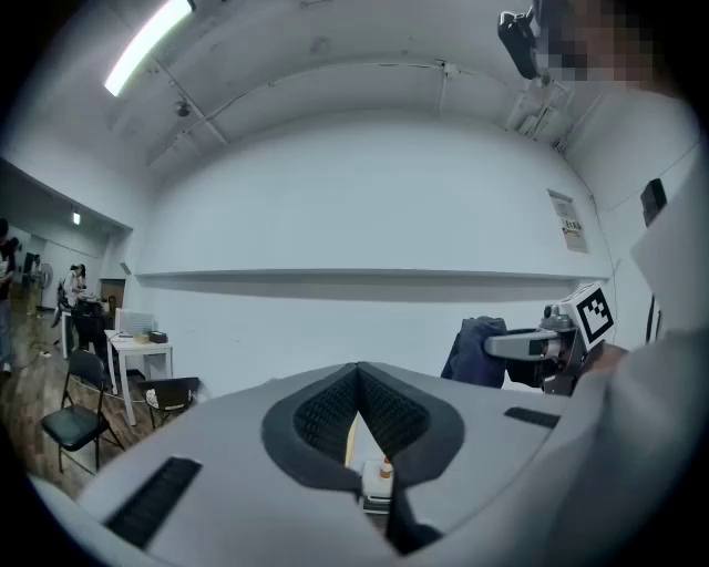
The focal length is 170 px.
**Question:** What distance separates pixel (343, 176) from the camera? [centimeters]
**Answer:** 100

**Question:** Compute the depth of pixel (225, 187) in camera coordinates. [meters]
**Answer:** 1.15

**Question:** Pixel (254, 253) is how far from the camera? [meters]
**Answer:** 0.97

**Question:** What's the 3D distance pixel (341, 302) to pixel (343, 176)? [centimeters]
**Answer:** 83

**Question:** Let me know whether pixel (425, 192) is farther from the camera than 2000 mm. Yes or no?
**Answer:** No

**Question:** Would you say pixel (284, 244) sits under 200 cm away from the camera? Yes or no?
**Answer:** Yes

